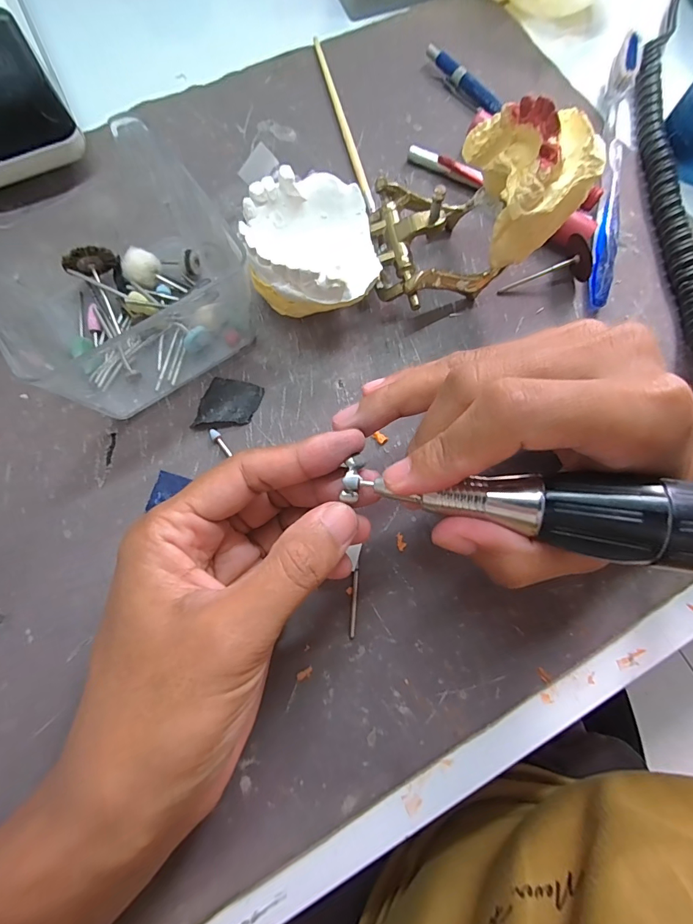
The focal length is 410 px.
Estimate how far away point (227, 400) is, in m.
0.205
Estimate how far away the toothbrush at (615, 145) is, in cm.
24.3
